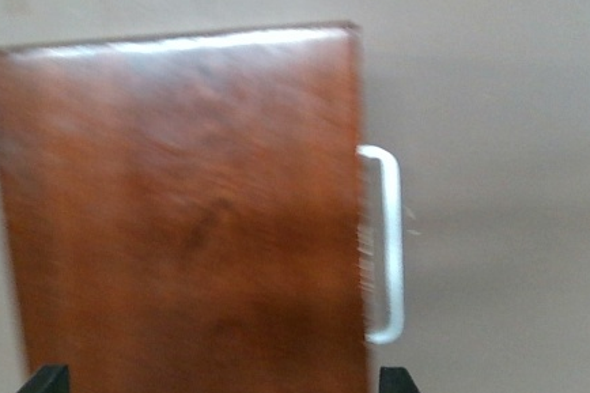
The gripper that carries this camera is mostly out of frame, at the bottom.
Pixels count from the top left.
fingertips to the box seen at x=180, y=257, forward component along the approach axis only in cm? Leave out the unit. -> 20.7
If the jaws kept going straight ahead, would they pass within 2 centimeters of the box seen at x=180, y=257? (Y/N) -> N
